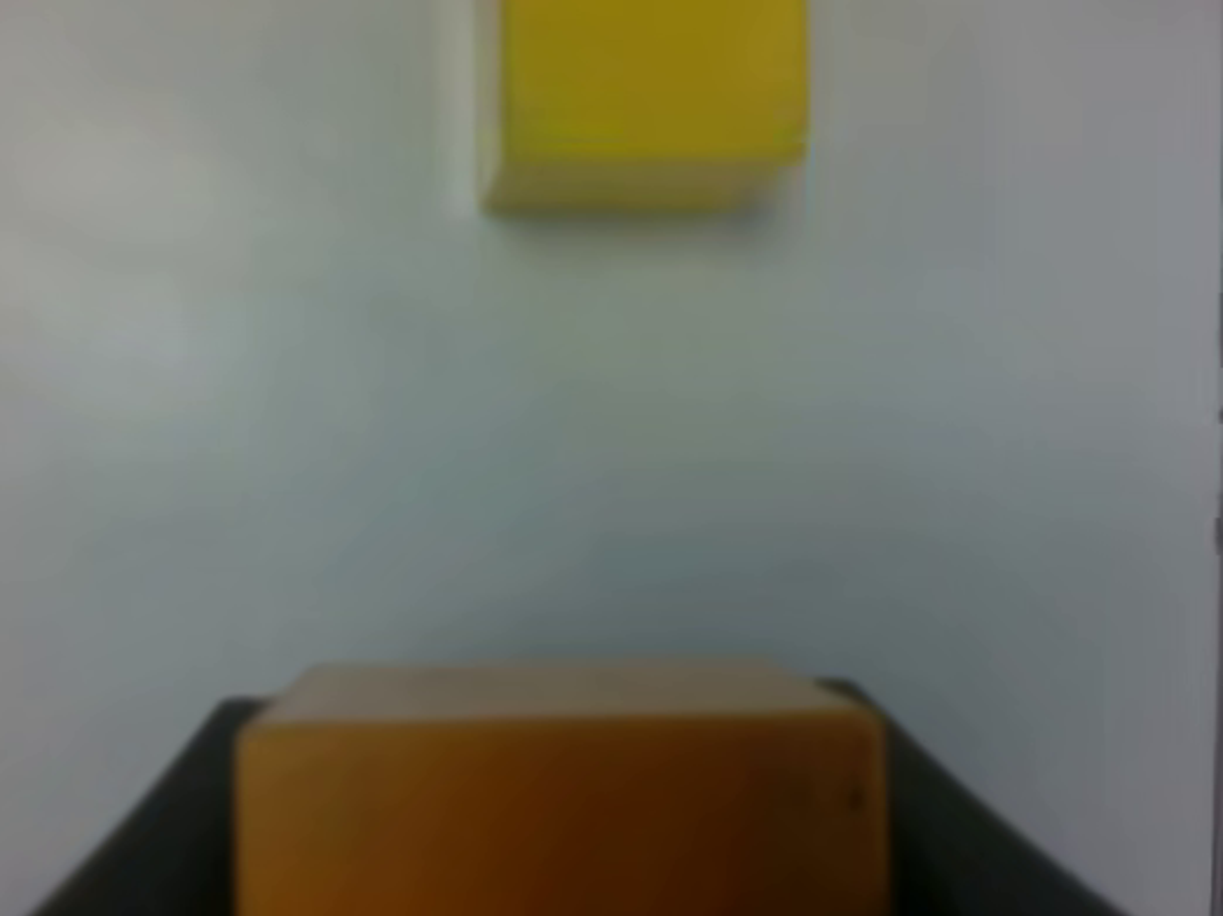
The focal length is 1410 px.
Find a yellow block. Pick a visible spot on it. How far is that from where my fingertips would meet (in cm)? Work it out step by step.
Where the fingertips would meet: at (523, 776), depth ≈ 12.0 cm
Yellow block: at (647, 78), depth ≈ 17.9 cm
Forward = object depth − fingertip depth = 17.9 − 12.0 = 5.9 cm
Right of the fingertips ≈ 1.8 cm
Down from the fingertips ≈ -7.3 cm
Straight-line distance = √(forward² + right² + down²) = √(5.9² + 1.8² + (-7.3)²) = 9.6 cm
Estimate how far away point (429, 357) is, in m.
0.211
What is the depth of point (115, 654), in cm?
20.2
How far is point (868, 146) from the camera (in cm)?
22.1
